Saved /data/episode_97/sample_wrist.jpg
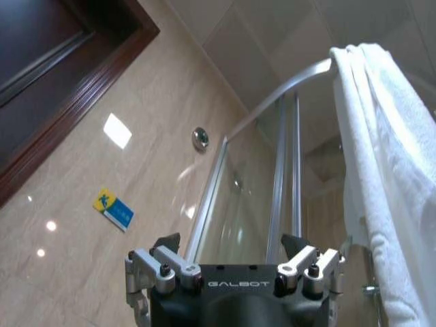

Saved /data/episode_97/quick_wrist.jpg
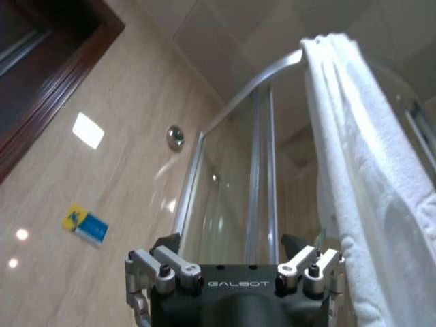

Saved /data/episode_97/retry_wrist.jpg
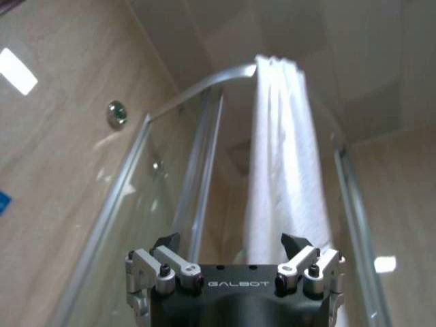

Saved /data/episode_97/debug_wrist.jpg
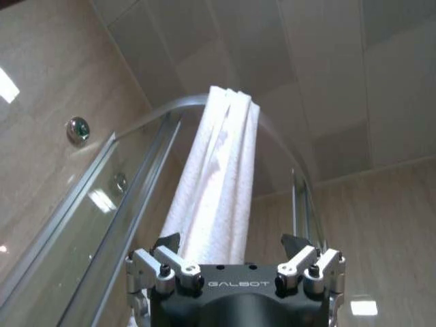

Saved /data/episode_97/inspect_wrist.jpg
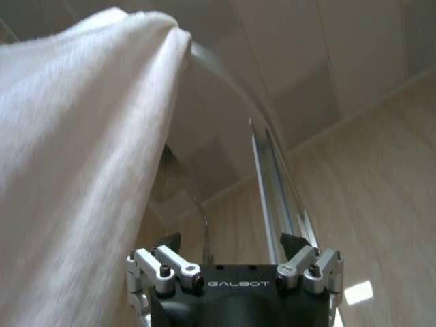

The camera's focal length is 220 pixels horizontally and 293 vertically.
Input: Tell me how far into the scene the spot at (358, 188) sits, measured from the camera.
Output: Roughly 91.3 cm.
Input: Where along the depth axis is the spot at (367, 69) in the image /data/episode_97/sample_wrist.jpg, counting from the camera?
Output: Roughly 68.7 cm.
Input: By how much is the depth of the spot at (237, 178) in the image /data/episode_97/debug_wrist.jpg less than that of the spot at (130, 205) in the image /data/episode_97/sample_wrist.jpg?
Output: 15.8 cm.
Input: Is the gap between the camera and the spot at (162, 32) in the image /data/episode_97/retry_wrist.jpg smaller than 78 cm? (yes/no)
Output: No.
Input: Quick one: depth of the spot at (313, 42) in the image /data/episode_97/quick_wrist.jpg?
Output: Roughly 81.4 cm.
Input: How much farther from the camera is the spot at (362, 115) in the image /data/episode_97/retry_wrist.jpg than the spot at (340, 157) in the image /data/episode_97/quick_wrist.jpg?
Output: 83.7 cm.
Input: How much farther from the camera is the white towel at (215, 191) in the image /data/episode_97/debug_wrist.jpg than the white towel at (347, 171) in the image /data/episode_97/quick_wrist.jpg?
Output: 8.6 cm.
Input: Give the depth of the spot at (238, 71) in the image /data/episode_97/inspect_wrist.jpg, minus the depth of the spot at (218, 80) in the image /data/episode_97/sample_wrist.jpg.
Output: -34.0 cm.
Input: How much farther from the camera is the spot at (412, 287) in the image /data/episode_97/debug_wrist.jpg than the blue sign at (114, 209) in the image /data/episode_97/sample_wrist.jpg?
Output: 21.9 cm.
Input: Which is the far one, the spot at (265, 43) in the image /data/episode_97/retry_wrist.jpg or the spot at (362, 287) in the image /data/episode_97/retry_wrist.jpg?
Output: The spot at (265, 43) in the image /data/episode_97/retry_wrist.jpg.
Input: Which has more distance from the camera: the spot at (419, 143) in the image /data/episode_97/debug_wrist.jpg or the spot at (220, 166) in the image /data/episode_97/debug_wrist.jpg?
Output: The spot at (419, 143) in the image /data/episode_97/debug_wrist.jpg.
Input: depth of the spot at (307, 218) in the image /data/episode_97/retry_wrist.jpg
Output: Roughly 43.1 cm.
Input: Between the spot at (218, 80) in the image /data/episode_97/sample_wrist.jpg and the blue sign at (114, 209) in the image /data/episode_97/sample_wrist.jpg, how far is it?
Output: Roughly 90.6 cm.
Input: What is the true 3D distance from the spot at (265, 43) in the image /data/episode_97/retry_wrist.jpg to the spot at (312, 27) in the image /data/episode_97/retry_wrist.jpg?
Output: Roughly 23.6 cm.
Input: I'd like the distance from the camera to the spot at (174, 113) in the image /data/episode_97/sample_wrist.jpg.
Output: Roughly 105.1 cm.
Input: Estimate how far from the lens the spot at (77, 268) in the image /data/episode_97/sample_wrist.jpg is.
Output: Roughly 59.3 cm.
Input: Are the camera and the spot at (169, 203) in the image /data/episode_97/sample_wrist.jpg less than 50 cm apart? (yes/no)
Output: No.
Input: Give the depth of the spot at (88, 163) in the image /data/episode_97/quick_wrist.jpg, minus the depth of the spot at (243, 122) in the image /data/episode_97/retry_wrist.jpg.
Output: -33.0 cm.
